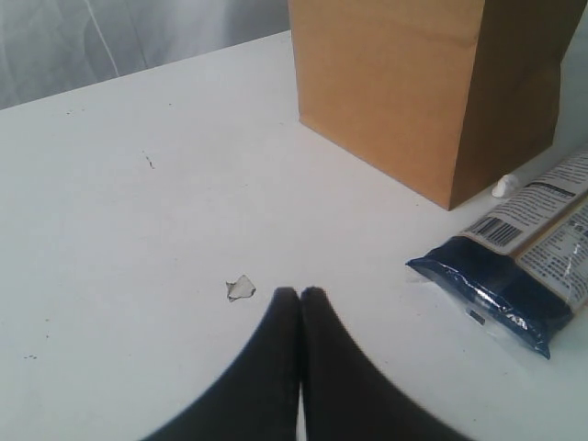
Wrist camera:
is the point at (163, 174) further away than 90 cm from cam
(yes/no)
no
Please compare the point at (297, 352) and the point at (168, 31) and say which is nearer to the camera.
the point at (297, 352)
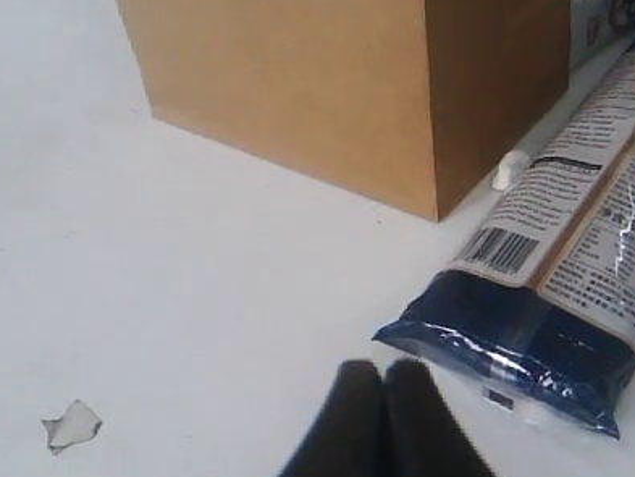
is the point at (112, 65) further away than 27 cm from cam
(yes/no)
yes
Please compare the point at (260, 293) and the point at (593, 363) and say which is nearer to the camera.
the point at (593, 363)
